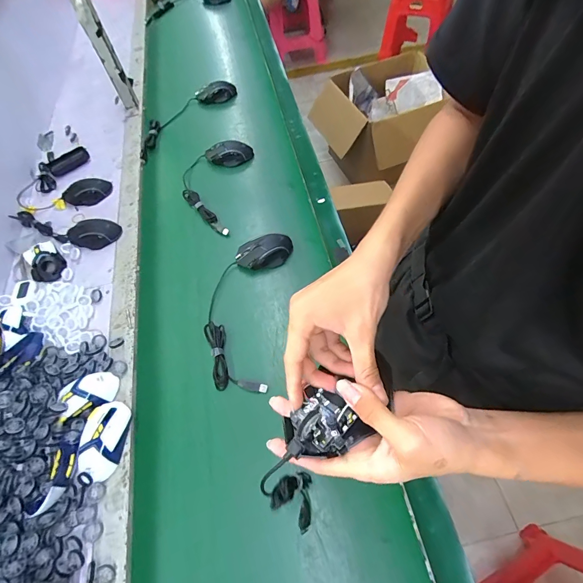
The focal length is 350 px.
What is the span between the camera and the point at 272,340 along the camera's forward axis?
64.9cm

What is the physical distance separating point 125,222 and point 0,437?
0.489 m

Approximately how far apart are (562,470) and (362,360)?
17.2 centimetres

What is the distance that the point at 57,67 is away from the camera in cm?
113.3

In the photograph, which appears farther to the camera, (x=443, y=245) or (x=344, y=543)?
(x=344, y=543)

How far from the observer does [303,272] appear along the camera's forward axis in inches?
28.14

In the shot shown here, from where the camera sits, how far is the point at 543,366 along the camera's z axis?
0.296 meters

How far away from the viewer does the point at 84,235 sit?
2.533 feet

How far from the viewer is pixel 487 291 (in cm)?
28.6

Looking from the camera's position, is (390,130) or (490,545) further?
(390,130)

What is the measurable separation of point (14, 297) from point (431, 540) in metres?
0.856

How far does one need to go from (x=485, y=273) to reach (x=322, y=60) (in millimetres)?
2628

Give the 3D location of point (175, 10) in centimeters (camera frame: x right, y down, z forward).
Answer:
(-44.2, -107.5, 134.8)

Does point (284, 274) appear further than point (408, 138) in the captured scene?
No

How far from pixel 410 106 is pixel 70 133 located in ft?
4.635

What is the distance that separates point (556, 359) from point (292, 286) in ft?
1.550

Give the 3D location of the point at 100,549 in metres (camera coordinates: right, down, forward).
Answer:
(-0.271, 0.365, 0.499)

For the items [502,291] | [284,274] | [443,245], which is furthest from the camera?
[284,274]

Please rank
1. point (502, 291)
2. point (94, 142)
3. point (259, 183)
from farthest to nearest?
point (94, 142)
point (259, 183)
point (502, 291)

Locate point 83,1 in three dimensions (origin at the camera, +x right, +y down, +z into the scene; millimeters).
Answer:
(-474, -660, 803)

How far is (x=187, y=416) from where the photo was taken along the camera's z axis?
581 mm

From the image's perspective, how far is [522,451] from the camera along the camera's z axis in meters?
0.275

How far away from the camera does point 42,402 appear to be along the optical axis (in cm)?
57.6
